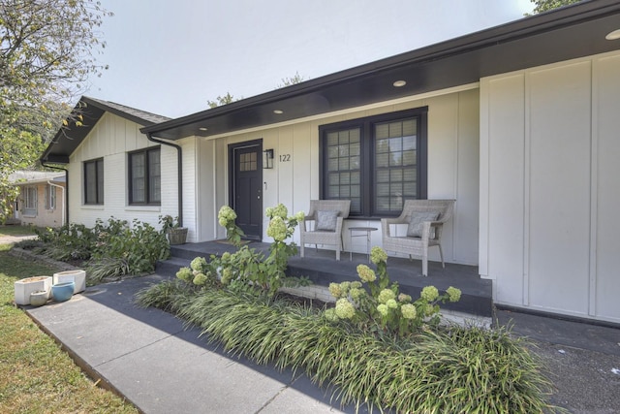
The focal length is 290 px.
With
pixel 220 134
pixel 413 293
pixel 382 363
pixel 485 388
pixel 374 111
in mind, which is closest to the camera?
pixel 485 388

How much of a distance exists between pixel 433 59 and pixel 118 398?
3.76 m

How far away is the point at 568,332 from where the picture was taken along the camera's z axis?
2627 millimetres

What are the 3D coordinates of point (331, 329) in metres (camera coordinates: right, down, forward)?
(0.17, 0.96, 2.31)

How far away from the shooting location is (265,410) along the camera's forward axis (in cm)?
176

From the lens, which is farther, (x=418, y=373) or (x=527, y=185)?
(x=527, y=185)

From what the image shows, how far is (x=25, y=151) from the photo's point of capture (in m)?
5.66

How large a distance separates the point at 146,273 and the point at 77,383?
10.2 feet

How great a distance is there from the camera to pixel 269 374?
7.05 ft

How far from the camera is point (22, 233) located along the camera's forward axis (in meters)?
11.5

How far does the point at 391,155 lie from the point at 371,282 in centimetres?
255

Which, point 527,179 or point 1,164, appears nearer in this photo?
point 527,179

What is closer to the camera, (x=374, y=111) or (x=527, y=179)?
(x=527, y=179)

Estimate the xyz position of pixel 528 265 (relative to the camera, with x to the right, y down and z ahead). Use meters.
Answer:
(2.23, 0.59, 3.02)

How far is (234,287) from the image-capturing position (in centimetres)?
324

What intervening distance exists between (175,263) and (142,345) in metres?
2.51

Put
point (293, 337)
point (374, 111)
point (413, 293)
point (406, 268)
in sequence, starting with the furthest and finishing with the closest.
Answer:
1. point (374, 111)
2. point (406, 268)
3. point (413, 293)
4. point (293, 337)

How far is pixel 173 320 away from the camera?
313 centimetres

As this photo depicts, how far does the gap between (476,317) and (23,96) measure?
6304 millimetres

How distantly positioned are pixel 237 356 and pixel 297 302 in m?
1.17

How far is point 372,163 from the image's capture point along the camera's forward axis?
460 cm

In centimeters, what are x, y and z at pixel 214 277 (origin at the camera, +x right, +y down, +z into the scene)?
(-118, 88, 366)

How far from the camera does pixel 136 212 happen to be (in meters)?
7.01
